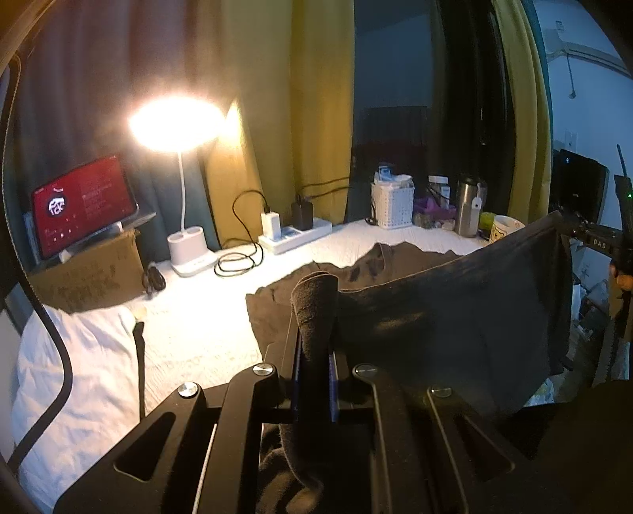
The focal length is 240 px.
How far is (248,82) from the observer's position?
0.38 metres

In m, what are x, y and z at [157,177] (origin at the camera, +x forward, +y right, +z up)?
(0.428, -0.345, 0.184)

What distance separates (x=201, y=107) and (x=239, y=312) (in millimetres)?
387

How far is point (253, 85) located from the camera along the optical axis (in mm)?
398

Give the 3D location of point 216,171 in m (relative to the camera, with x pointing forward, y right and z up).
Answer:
(0.485, -0.221, 0.201)

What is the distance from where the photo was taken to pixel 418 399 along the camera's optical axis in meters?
0.06

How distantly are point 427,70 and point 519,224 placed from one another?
849mm

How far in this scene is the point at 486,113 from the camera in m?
0.80

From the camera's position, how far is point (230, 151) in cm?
46.1

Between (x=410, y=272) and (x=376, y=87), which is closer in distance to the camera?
(x=410, y=272)

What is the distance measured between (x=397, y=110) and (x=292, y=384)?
920mm

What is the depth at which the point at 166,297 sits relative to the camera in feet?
1.35

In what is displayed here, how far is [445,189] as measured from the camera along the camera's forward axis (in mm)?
678

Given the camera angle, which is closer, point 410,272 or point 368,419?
point 368,419

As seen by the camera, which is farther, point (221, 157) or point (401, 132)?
point (401, 132)

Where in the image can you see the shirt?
(455, 316)

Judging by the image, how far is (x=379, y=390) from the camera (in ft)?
0.22

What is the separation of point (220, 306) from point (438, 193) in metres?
0.69
